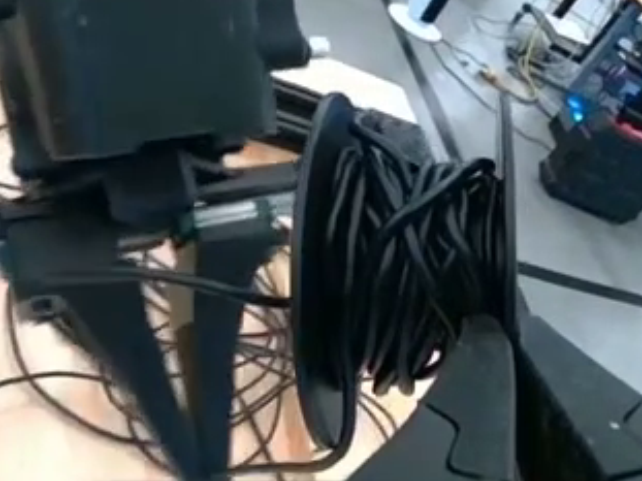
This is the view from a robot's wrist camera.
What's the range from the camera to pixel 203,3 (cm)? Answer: Estimated at 15.6 cm.
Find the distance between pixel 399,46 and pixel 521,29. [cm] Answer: About 117.5 cm, straight-line.
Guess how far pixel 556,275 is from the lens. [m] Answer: Pixel 556,275 sits about 2.260 m away.
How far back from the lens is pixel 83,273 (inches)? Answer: Somewhere near 7.3 in.
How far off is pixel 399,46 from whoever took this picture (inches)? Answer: The camera is 120.3 in from pixel 399,46.
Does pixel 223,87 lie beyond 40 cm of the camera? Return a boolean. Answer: false
